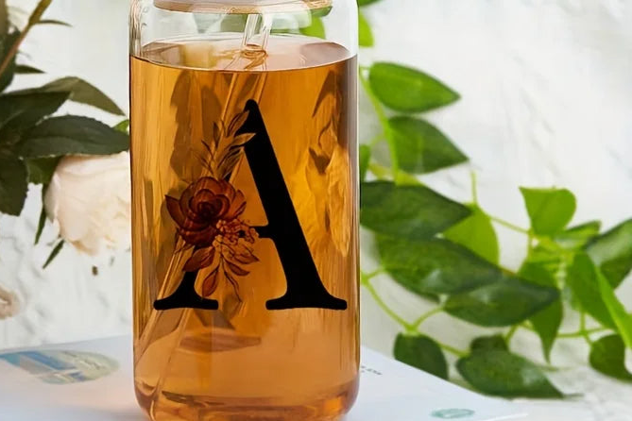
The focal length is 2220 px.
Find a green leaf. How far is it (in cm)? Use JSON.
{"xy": [434, 265], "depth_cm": 95.4}
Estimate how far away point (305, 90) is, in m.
0.684
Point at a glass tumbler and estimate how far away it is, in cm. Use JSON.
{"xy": [243, 190], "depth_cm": 68.2}
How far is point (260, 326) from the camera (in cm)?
68.5
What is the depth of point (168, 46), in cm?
69.4
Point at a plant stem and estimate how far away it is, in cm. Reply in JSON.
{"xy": [4, 65], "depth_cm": 81.9}
